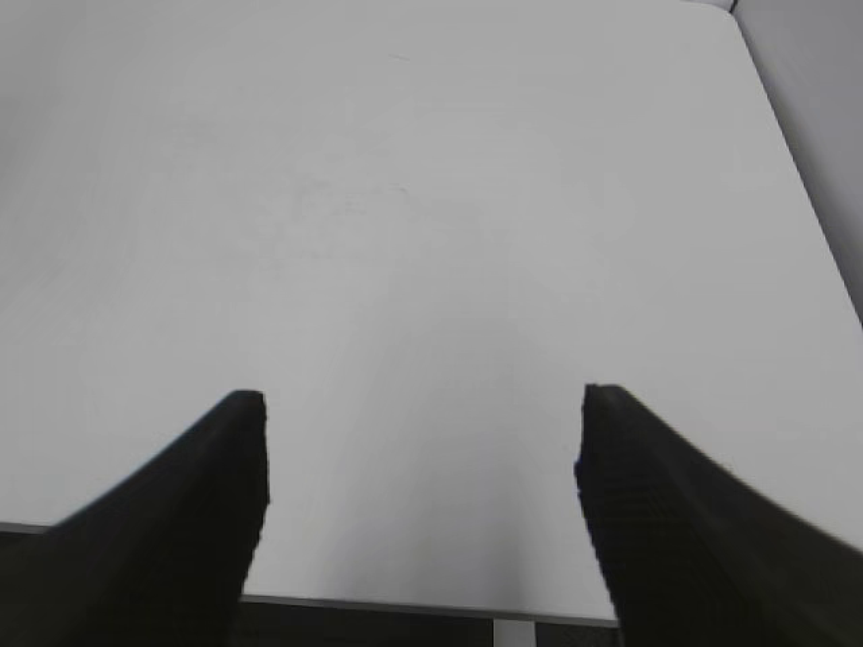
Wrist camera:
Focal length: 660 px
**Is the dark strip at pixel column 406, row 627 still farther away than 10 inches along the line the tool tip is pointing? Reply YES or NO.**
NO

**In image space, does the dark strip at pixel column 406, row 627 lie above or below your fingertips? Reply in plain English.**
The dark strip at pixel column 406, row 627 appears below the fingertips in the image.

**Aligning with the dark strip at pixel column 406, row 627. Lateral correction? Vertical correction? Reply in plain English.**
0.4 inches left and 8.4 inches down to line up with the dark strip at pixel column 406, row 627.

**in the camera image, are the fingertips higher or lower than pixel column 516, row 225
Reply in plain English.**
The fingertips are lower in the camera image.

